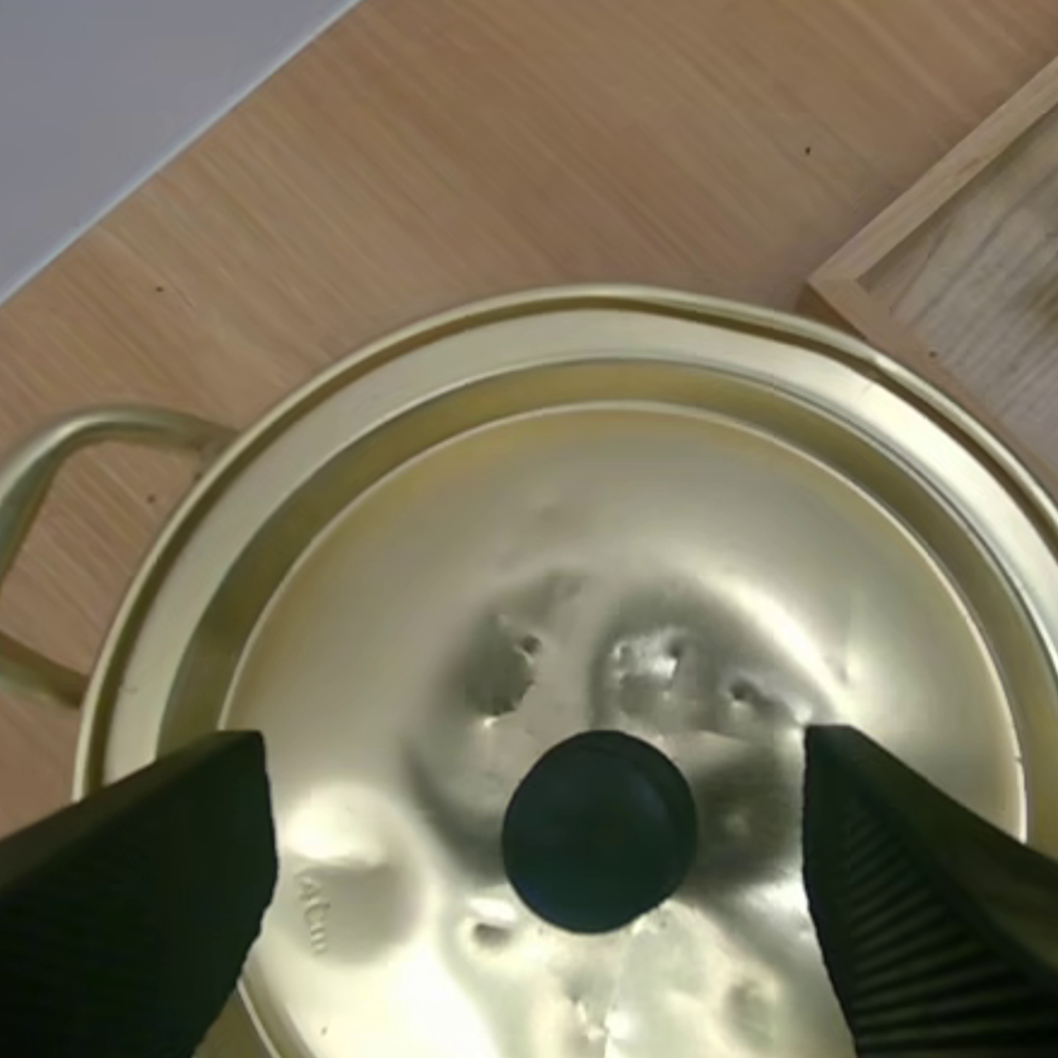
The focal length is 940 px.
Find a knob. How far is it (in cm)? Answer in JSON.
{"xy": [598, 827], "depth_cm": 12.1}
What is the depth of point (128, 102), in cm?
25.3
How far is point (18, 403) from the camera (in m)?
0.241
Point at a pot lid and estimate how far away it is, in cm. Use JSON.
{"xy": [644, 635], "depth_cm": 14.9}
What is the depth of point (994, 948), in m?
0.066
